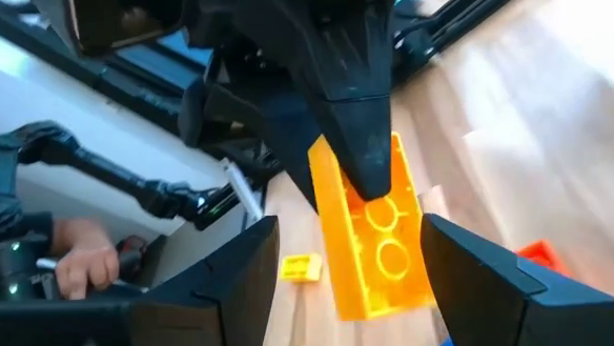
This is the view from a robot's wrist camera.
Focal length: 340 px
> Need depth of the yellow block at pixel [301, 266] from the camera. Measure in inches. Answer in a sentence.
The camera sees the yellow block at pixel [301, 266] at a depth of 19 inches.
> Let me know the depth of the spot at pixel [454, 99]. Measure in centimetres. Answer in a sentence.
From the viewpoint of this photo, the spot at pixel [454, 99] is 44 centimetres away.
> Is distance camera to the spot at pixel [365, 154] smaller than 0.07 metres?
No.
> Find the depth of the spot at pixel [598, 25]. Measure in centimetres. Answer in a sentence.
The estimated depth of the spot at pixel [598, 25] from the camera is 33 centimetres.
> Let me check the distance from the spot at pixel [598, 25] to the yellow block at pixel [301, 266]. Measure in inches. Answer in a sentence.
The distance of the spot at pixel [598, 25] from the yellow block at pixel [301, 266] is about 17 inches.
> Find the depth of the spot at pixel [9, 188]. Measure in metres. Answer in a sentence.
In this image, the depth of the spot at pixel [9, 188] is roughly 0.57 metres.
